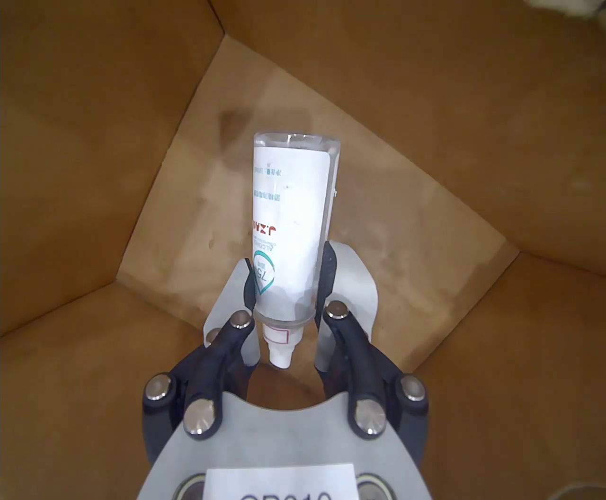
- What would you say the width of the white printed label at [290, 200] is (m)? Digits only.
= 0.032
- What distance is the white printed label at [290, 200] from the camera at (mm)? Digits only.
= 93
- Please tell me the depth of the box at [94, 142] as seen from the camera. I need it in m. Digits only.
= 0.110
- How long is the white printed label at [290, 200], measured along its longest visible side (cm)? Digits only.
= 7.7
